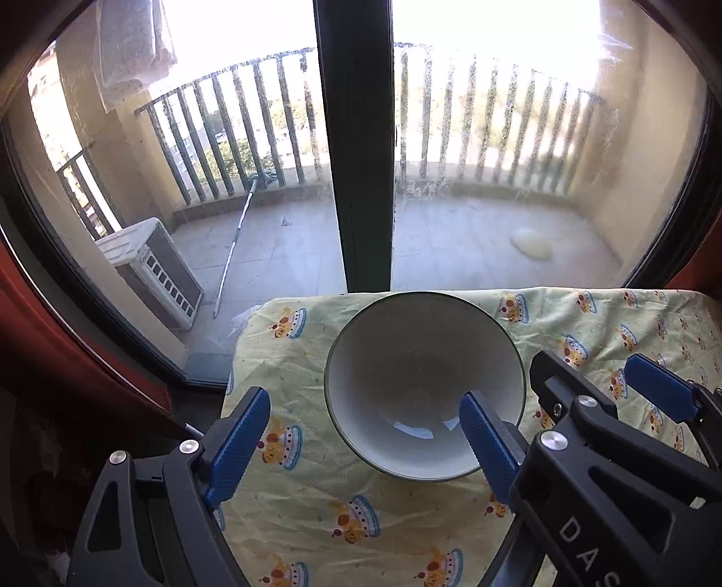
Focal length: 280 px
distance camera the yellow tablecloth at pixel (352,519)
The yellow tablecloth at pixel (352,519) has a depth from the camera of 163 mm.

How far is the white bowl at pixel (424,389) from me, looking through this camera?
The distance between the camera and the white bowl at pixel (424,389) comes out to 197 mm.

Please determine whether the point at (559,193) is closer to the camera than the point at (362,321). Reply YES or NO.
NO

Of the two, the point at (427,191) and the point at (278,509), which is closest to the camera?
Comparing how far the point at (427,191) and the point at (278,509) are from the camera, the nearer is the point at (278,509).

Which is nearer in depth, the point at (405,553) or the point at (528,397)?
Looking at the point at (405,553) and the point at (528,397), what sits nearer the lens is the point at (405,553).

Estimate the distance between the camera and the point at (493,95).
Seen from the camera, the point at (493,95) lies at a depth of 256 mm.

